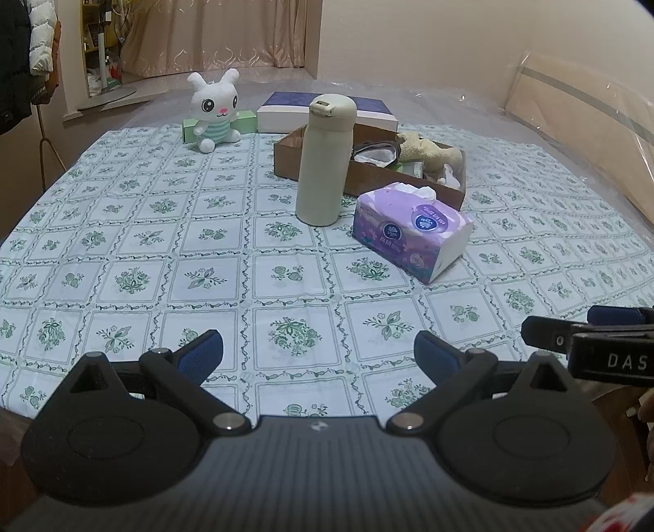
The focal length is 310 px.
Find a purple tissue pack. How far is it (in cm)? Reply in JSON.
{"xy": [411, 229], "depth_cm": 34.5}
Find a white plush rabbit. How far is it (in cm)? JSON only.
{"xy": [215, 109], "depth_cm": 57.2}
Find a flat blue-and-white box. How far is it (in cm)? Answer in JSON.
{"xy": [286, 121], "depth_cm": 70.4}
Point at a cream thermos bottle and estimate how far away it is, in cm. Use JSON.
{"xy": [325, 158], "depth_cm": 38.1}
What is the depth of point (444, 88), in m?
1.427
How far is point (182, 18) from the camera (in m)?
1.482
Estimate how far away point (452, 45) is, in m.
1.253
